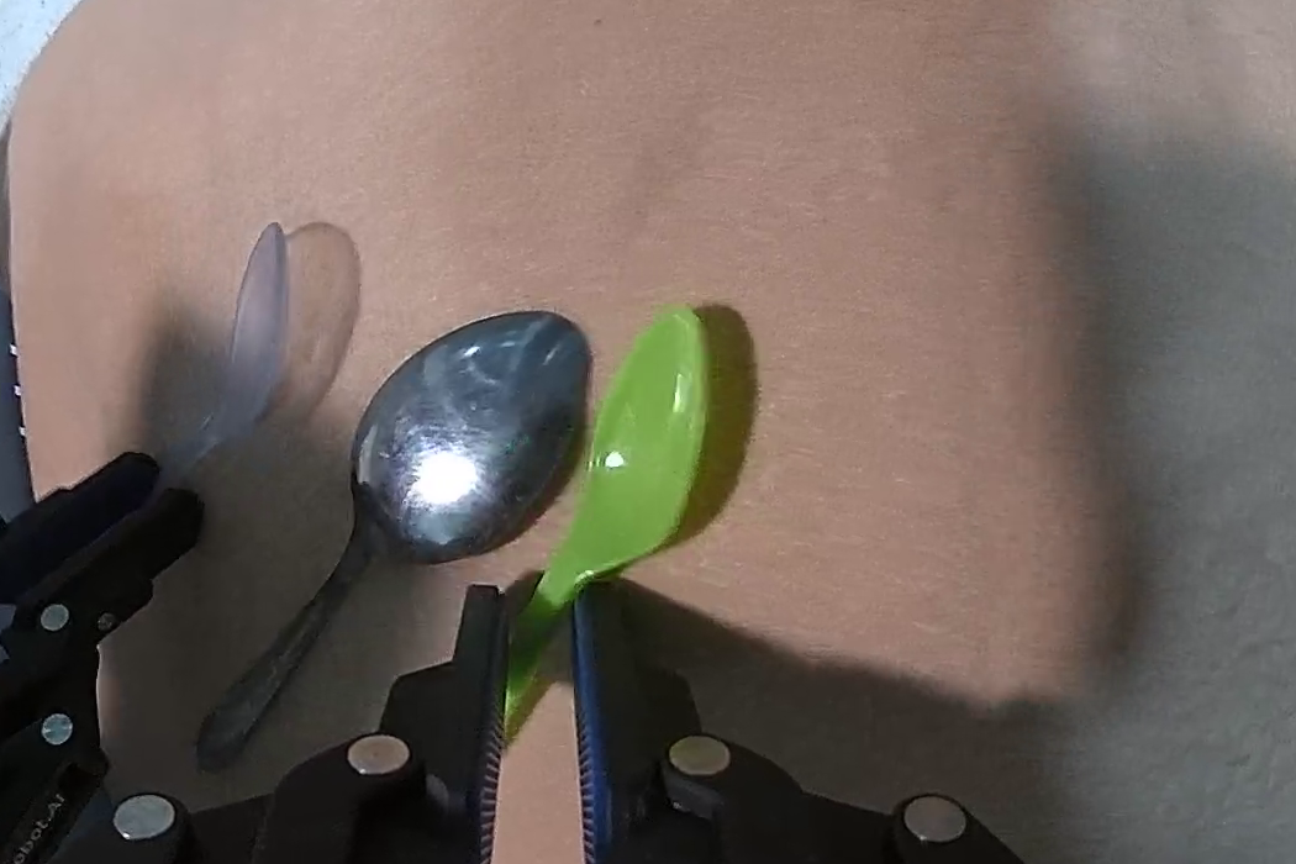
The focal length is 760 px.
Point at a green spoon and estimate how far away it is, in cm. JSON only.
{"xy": [647, 436], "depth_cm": 11.0}
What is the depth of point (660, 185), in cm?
11.2
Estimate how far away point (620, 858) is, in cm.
6.8
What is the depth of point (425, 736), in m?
0.085
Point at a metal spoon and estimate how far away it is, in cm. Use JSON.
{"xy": [462, 447], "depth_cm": 12.5}
